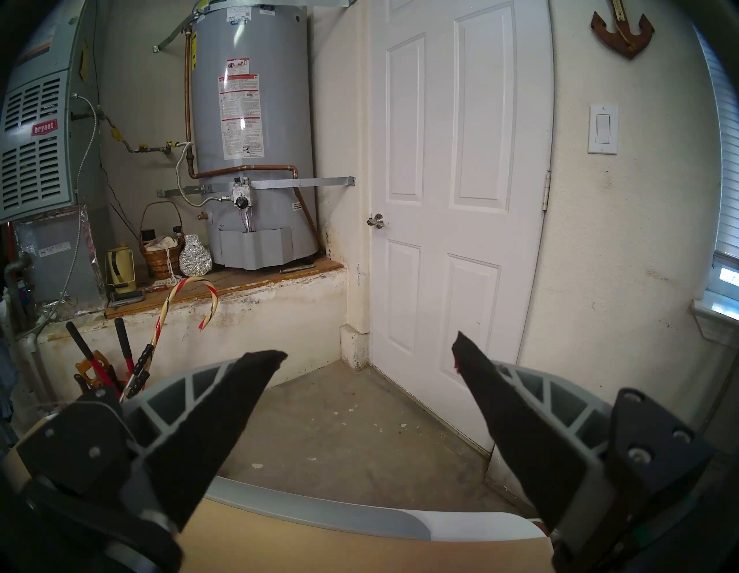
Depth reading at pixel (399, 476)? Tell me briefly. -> 101.4cm from the camera.
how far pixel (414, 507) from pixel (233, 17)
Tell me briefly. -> Around 214.4cm, point to point.
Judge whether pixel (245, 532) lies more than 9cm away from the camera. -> yes
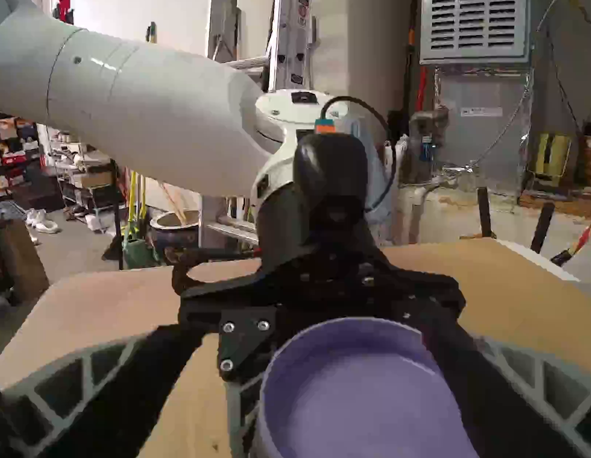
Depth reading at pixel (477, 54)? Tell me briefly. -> 105.6cm from the camera.
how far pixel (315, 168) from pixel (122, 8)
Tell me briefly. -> Around 285.9cm, point to point.
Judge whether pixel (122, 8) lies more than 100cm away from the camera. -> yes
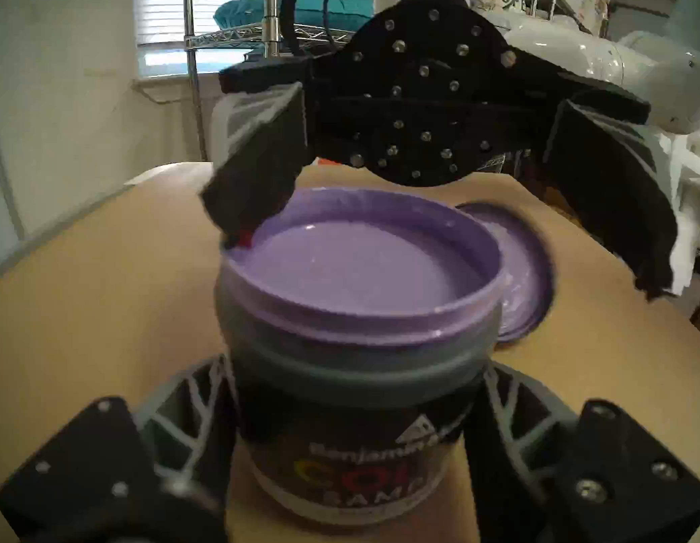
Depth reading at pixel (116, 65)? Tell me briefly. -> 72.6cm from the camera.
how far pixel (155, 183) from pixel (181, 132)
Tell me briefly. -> Around 72.6cm, point to point.
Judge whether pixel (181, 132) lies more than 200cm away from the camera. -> no
